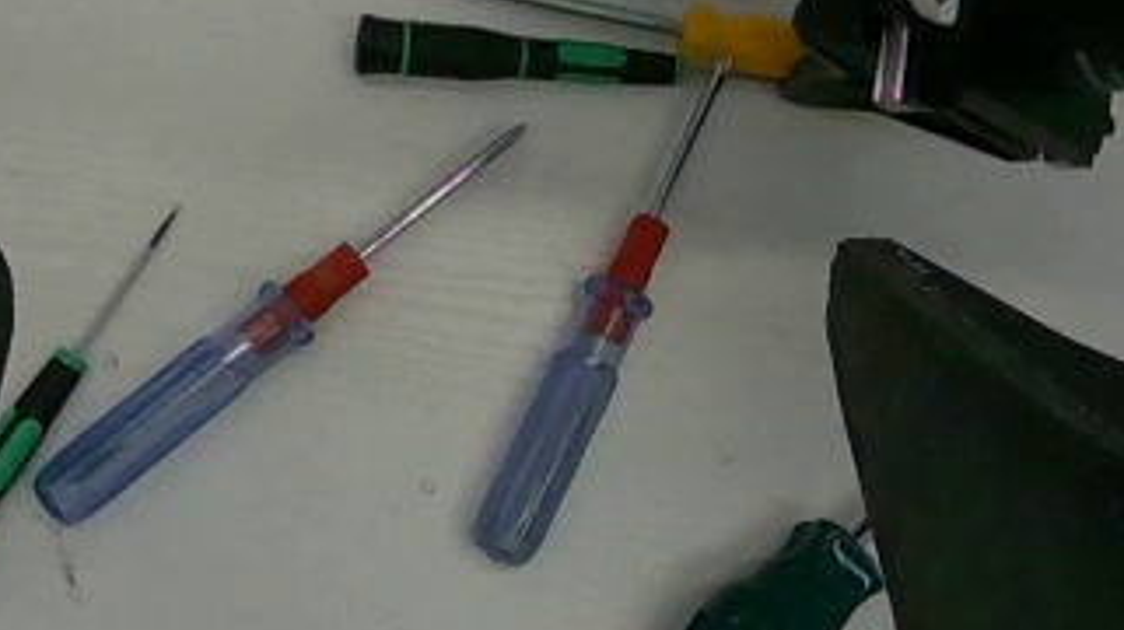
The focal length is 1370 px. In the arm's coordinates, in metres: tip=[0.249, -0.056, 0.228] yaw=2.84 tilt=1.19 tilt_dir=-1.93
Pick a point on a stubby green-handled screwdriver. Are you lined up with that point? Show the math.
Stubby green-handled screwdriver: pixel (775, 624)
Going straight down, the gripper lands at: (316, 431)
Error right in the image ≈ 0.118 m
Error up in the image ≈ -0.049 m
Image right, in the arm's axes = (cos(yaw), sin(yaw)) = (cos(2.84), sin(2.84)) = (-0.955, 0.297)
Image up, in the arm's axes = (-sin(yaw), cos(yaw)) = (-0.297, -0.955)
Move = error right × image right + error up × image up = 0.118 × (-0.955, 0.297) + (-0.049) × (-0.297, -0.955) = (-0.098, 0.082) m
Target = tip + move = (0.249, -0.056) + (-0.098, 0.082) = (0.151, 0.026) m
Distance to move = √((-0.098)² + 0.082²) = 0.128 m
Lined up (within 0.02 m)? 0.128 ≥ 0.02, so no
